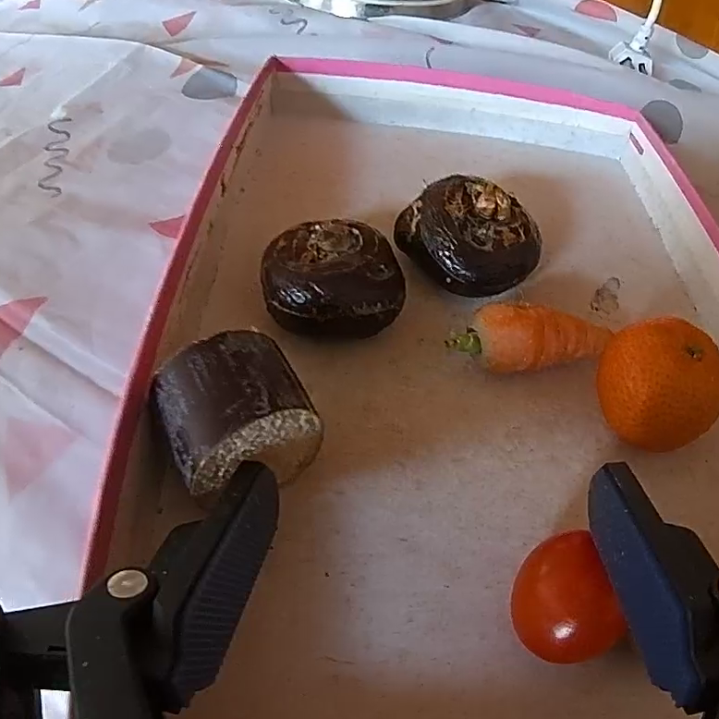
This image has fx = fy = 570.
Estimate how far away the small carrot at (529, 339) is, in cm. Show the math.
True size ≈ 1.9 cm
Edges: (529, 304), (529, 371)
Size in the image = 371 − 304 = 67 px
Distance = focal length × true size ÷ size in the image = 570 × 1.9 ÷ 67 = 16.2 cm
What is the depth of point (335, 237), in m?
0.16
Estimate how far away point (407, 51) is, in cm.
29.8
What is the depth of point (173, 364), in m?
0.11
